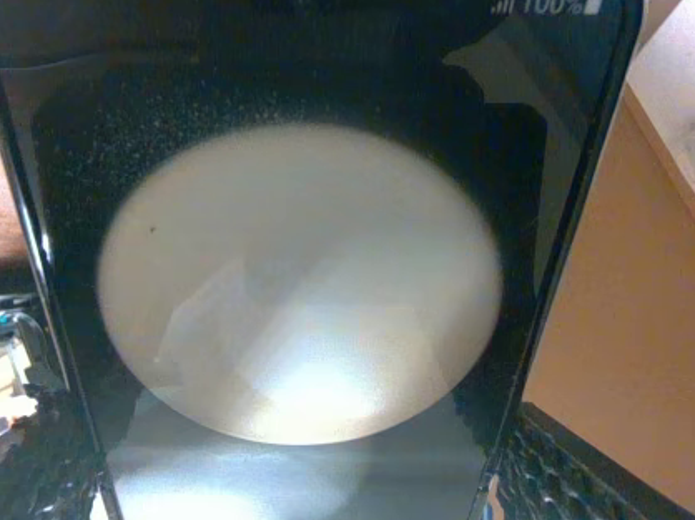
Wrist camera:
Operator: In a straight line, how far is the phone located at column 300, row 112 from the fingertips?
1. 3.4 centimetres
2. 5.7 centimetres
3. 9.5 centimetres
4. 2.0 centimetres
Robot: 2. 5.7 centimetres
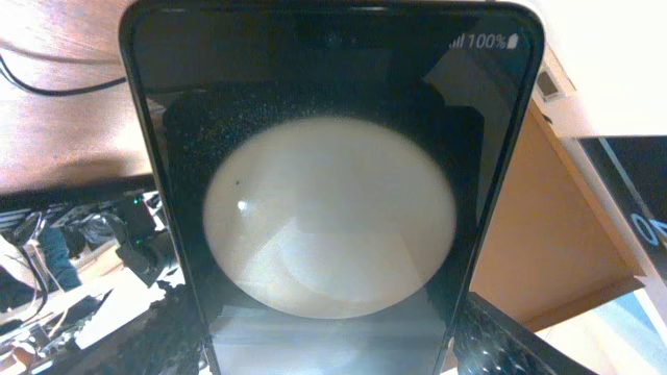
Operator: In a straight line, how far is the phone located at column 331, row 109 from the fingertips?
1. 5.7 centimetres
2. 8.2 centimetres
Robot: 1. 5.7 centimetres
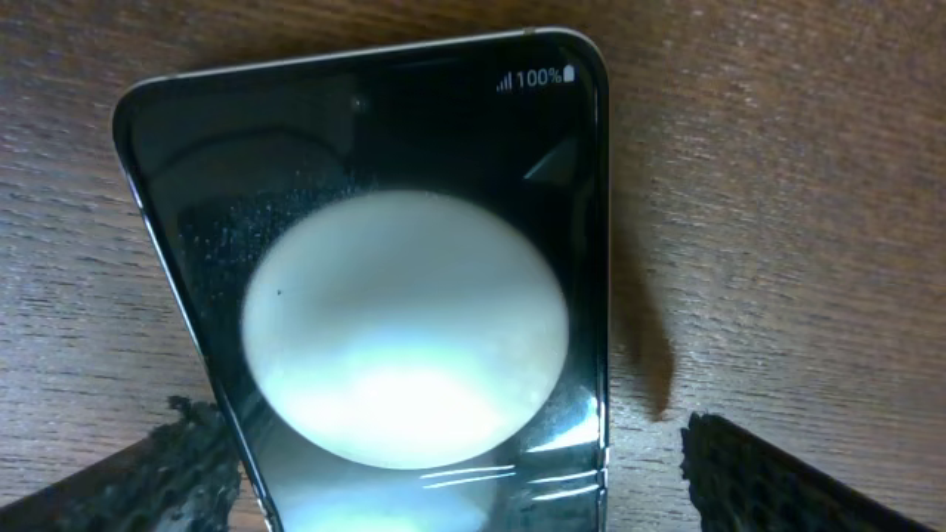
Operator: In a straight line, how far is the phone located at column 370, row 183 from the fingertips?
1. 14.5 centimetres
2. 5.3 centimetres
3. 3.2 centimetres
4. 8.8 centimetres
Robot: 2. 5.3 centimetres
